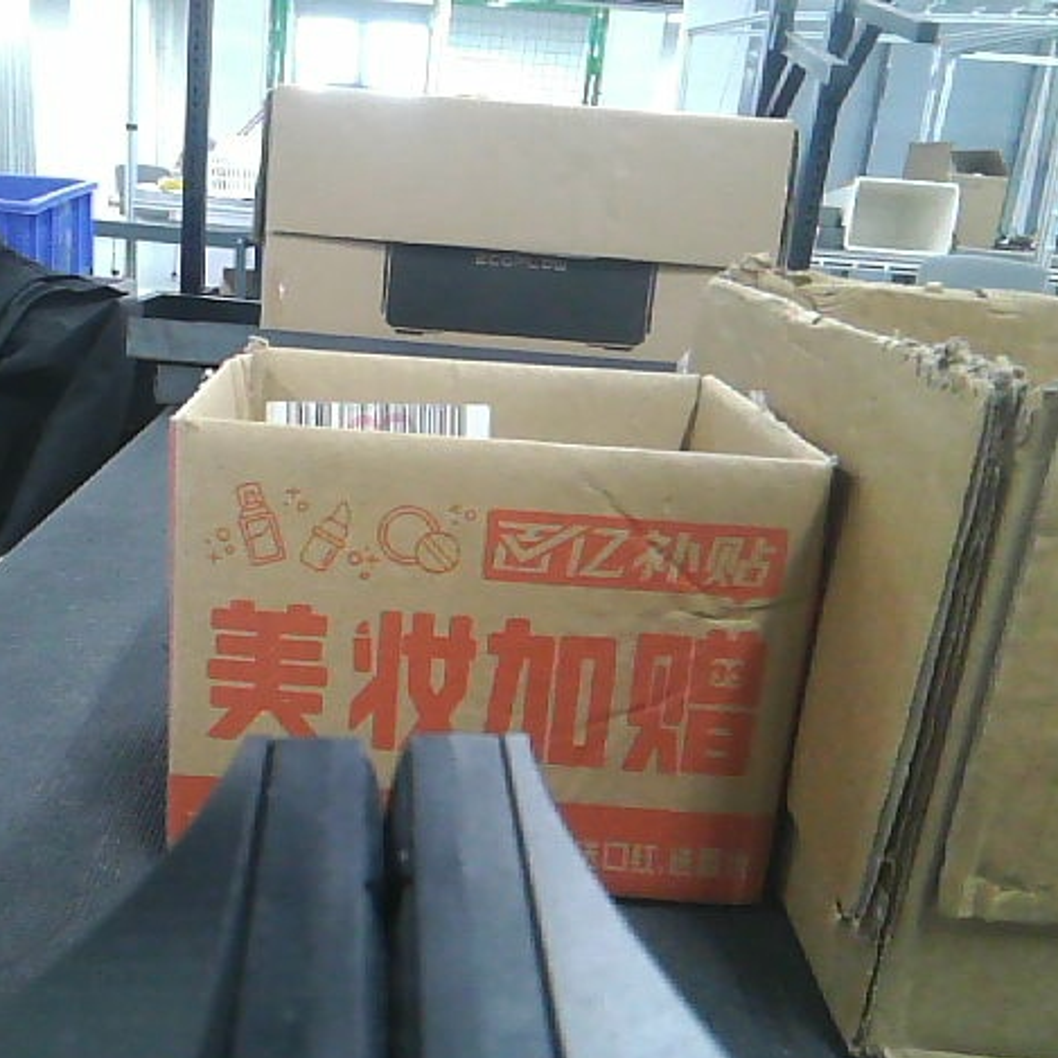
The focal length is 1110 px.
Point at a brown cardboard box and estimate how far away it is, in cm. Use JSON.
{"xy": [447, 219], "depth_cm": 102.6}
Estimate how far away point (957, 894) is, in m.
0.29
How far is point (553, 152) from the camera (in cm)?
101.6
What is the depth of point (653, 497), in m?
0.32
